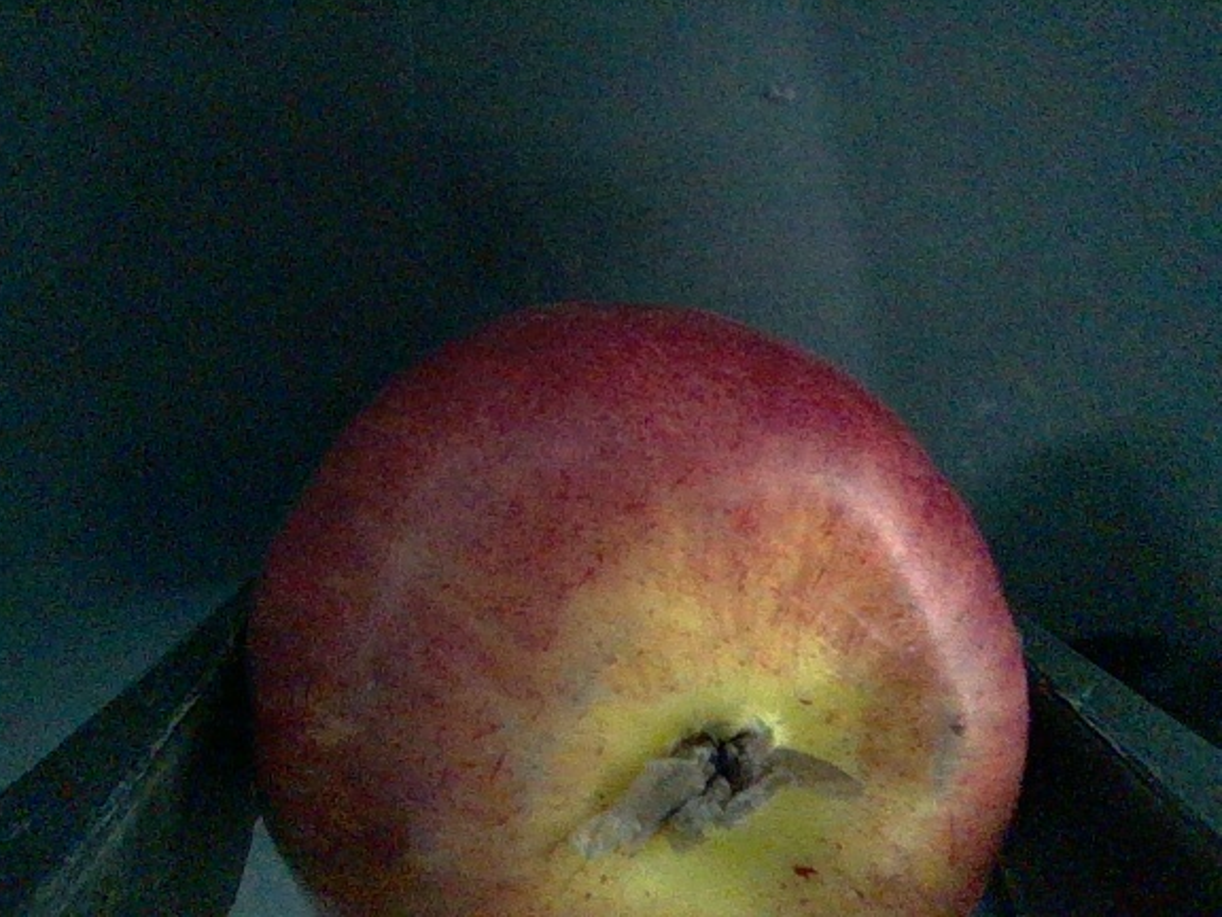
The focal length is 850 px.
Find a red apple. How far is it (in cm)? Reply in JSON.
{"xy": [639, 623], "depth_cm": 6.2}
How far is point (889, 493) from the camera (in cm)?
6.9
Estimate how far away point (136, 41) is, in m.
0.140
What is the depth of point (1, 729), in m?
0.132
